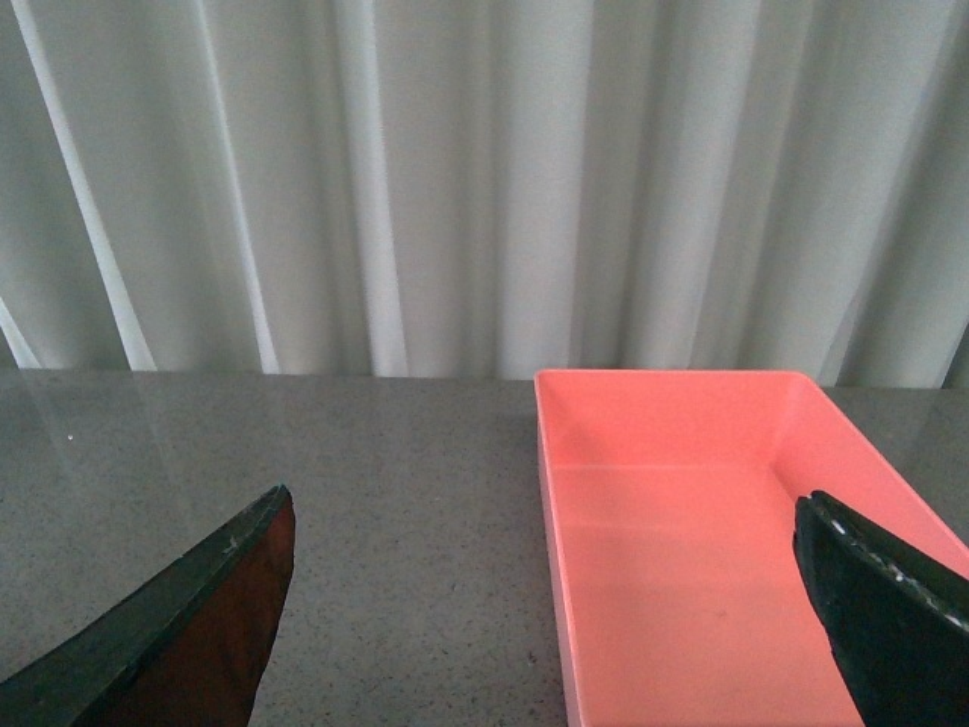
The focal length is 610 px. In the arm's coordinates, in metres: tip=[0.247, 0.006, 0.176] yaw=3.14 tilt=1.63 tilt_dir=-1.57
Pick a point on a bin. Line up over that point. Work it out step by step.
Bin: pixel (682, 530)
Where the gripper would land: below the picture
Error right in the picture ≈ 0.147 m
Error up in the picture ≈ 0.302 m
Picture right, in the arm's axes = (cos(yaw), sin(yaw)) = (cos(3.14), sin(3.14)) = (-1.000, 0.002)
Picture up, in the arm's axes = (-sin(yaw), cos(yaw)) = (-0.002, -1.000)
Move = error right × picture right + error up × picture up = 0.147 × (-1.000, 0.002) + 0.302 × (-0.002, -1.000) = (-0.148, -0.302) m
New position = tip + move = (0.247, 0.006) + (-0.148, -0.302) = (0.099, -0.296) m
Length of the move = √((-0.148)² + (-0.302)²) = 0.336 m
Lined up already (within 0.02 m)? 0.336 ≥ 0.02, so no
